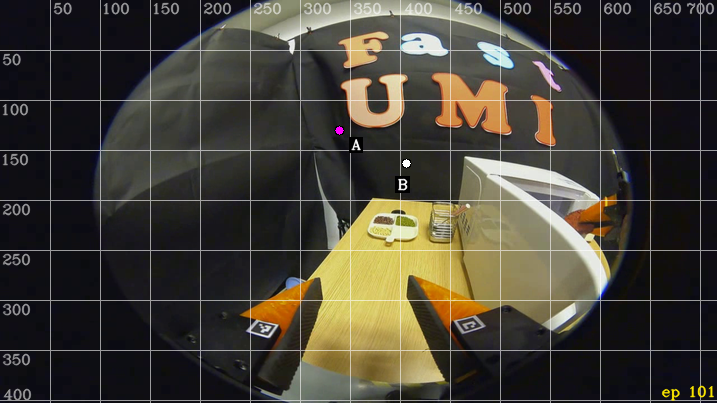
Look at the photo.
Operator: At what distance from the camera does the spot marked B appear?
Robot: About 79.3 centimeters.
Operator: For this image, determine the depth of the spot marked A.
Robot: About 84.1 centimeters.
